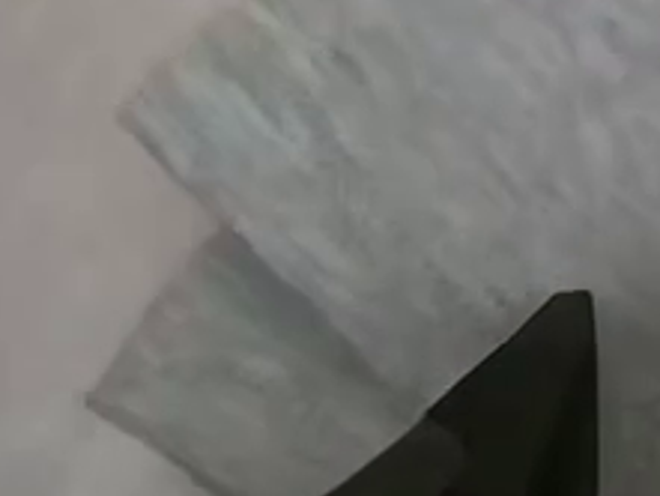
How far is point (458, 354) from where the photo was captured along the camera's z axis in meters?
0.117

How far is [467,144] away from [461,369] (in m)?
0.027

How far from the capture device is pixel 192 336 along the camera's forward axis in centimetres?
12.8

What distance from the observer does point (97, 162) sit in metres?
0.133

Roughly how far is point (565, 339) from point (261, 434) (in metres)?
0.047

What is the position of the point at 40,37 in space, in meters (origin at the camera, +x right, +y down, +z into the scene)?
(-0.036, -0.028, 0.137)

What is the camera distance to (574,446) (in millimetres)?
81

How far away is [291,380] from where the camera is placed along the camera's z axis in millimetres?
124

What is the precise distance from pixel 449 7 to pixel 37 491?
0.077 m

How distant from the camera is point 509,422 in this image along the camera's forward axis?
0.073m

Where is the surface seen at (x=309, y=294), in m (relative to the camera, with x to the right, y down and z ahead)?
(-0.002, 0.006, 0.123)

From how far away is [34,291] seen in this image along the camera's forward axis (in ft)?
0.439

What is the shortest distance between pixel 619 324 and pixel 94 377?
65mm

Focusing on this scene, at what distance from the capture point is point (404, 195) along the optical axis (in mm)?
120

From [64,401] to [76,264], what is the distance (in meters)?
0.017

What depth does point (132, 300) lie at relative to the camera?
0.427ft

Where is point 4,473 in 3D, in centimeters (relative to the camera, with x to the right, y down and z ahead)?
(-3.8, 2.7, 13.3)
